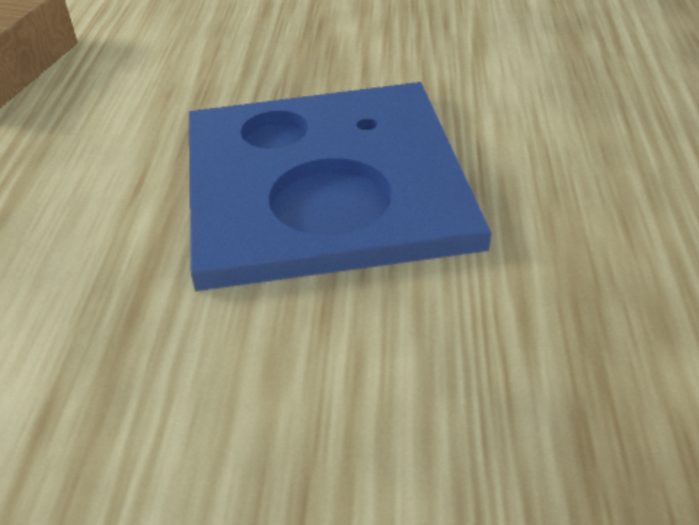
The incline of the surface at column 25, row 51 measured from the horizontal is 90 degrees.
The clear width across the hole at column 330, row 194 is 1.7 in.
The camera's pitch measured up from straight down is 47 degrees.
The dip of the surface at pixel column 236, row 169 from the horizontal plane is 0 degrees.
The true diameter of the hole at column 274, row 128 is 1.0 in.
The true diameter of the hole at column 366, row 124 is 0.3 in.
